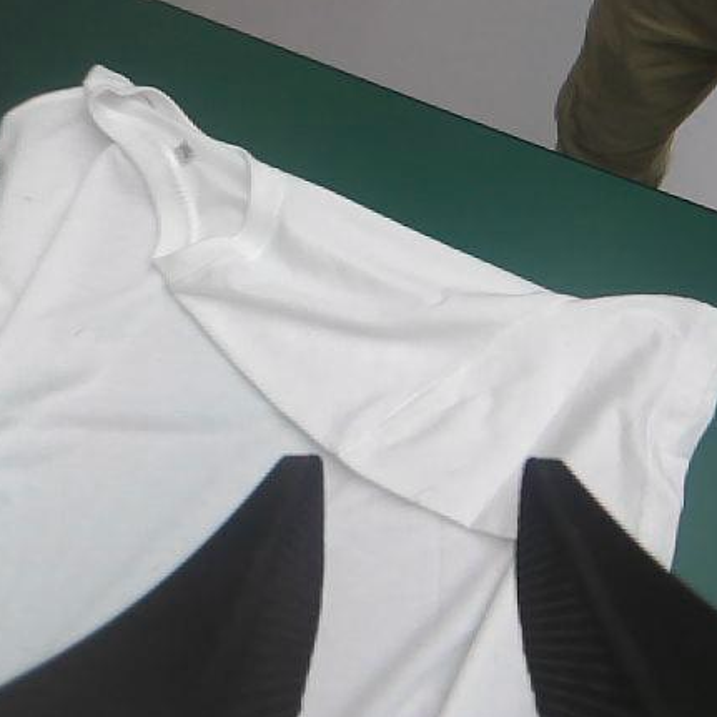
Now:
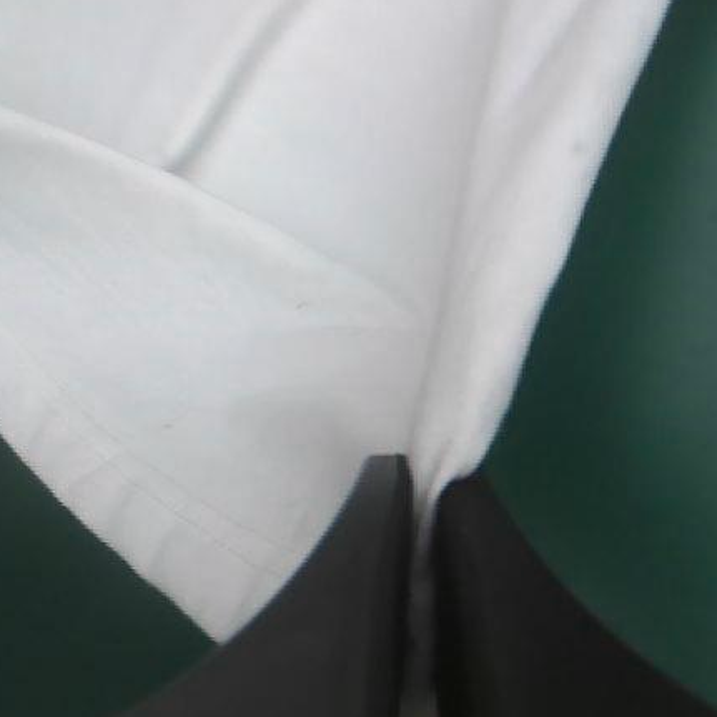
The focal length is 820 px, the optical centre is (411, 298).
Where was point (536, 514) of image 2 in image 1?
out of view
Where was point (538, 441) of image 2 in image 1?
out of view
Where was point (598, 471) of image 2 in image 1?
out of view
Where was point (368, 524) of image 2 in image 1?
on the gripper
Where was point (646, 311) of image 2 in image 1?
out of view
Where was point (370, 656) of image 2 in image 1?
on the gripper
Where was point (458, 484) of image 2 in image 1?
on the gripper
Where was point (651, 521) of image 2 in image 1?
out of view
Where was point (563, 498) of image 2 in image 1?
out of view
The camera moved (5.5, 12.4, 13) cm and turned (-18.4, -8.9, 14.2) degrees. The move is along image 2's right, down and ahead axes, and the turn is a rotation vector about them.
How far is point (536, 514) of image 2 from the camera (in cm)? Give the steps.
In image 1: out of view, so can't triangulate
Estimated depth ~ 29.3 cm
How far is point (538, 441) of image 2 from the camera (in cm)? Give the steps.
In image 1: out of view, so can't triangulate
Estimated depth ~ 29.6 cm
